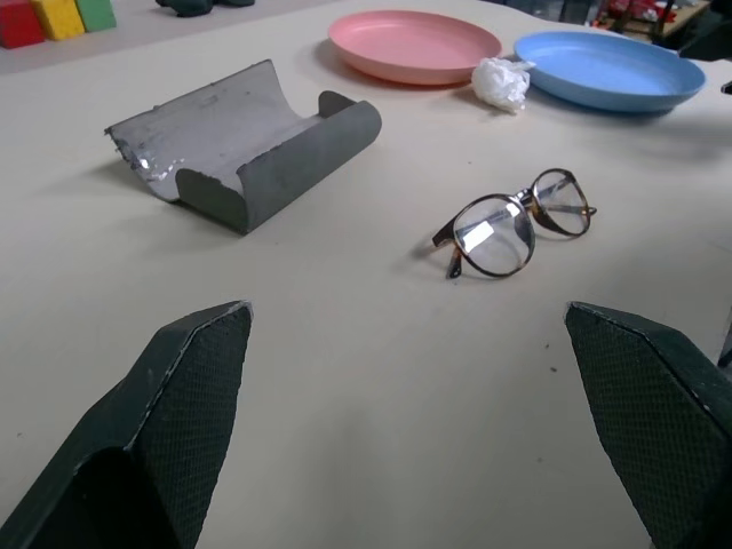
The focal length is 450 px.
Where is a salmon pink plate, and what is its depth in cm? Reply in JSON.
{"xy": [440, 56], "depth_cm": 51.1}
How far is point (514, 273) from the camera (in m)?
0.25
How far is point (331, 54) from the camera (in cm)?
50.8
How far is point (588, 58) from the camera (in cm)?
53.3
